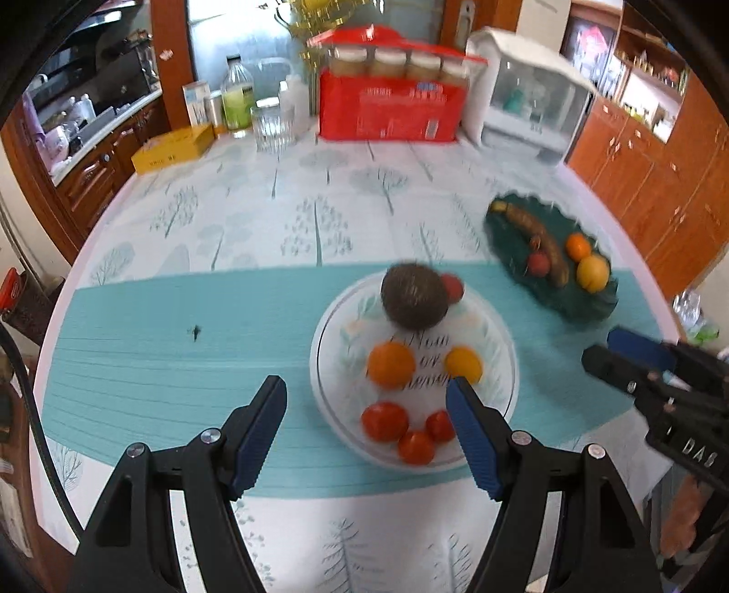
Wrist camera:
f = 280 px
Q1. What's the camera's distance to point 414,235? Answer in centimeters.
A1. 33.6

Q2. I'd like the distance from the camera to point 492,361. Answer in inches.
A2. 9.9

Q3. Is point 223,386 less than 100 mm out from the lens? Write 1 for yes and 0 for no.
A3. 0

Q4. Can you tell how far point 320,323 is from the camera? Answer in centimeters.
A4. 26.2

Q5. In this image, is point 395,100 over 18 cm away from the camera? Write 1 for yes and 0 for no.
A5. 1

